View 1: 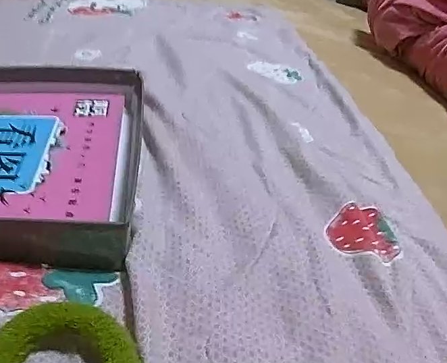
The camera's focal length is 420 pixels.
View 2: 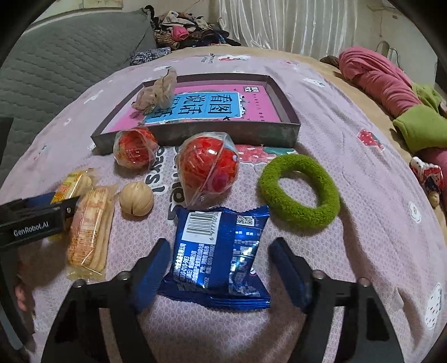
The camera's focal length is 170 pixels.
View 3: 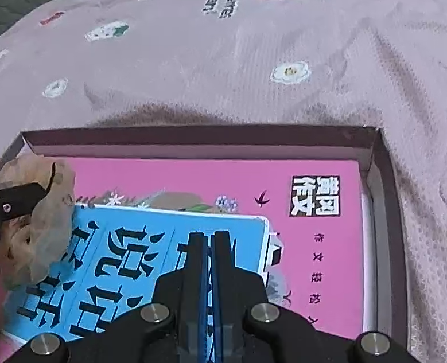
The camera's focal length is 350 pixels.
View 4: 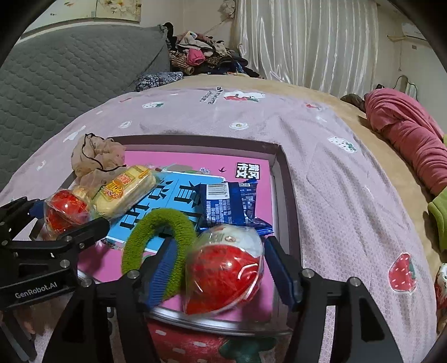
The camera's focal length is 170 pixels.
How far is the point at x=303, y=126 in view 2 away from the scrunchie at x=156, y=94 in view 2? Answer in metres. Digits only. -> 0.244
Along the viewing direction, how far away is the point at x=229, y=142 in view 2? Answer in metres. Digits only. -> 0.134
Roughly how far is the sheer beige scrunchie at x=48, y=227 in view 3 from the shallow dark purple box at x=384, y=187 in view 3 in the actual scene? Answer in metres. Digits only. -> 0.198
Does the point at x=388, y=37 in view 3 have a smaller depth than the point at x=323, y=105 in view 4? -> Yes
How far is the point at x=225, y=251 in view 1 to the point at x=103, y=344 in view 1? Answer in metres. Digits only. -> 0.108
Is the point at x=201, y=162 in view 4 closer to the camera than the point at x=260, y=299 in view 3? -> No
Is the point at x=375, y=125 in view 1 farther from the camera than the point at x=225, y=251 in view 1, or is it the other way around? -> point at x=375, y=125 in view 1
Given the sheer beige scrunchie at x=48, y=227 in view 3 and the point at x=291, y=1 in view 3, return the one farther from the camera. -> point at x=291, y=1 in view 3
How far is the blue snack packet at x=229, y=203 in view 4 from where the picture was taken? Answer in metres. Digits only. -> 0.157
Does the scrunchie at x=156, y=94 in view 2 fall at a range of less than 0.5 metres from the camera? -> Yes
